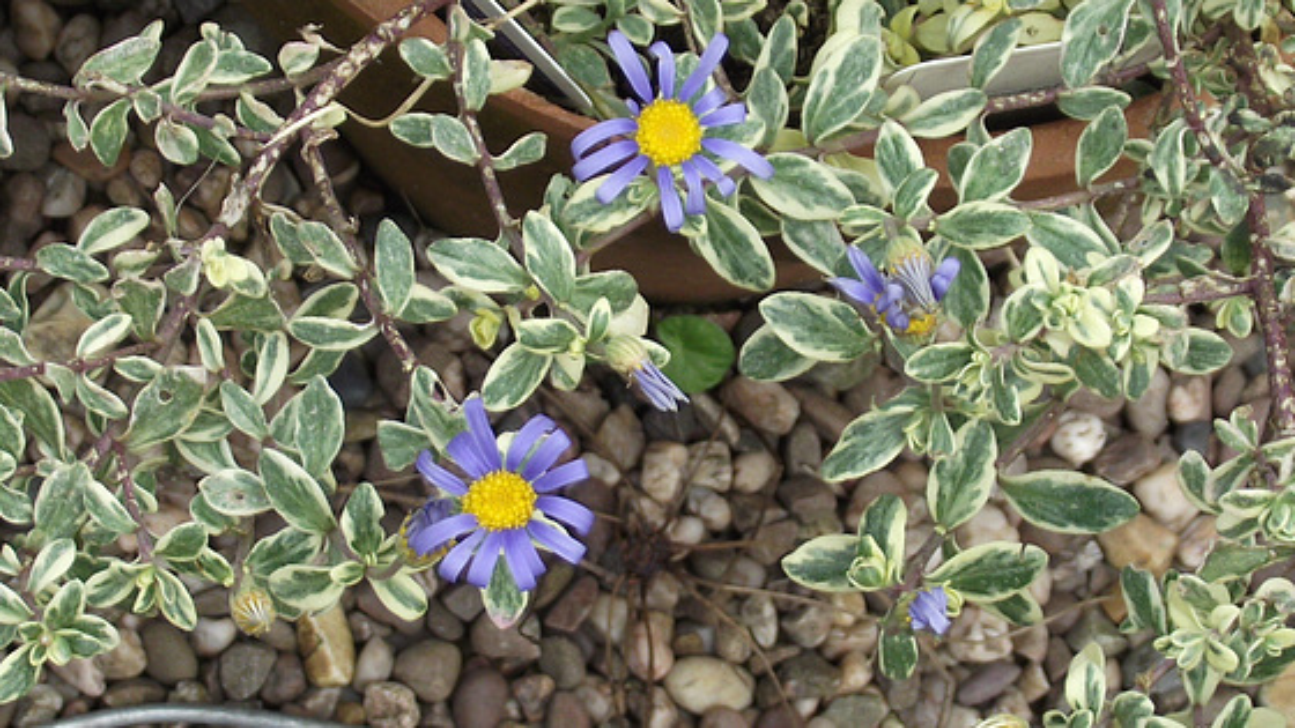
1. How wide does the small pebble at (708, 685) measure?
1.2cm
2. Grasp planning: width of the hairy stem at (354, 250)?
0.2cm
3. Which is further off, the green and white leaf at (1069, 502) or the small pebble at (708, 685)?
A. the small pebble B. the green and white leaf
A. the small pebble
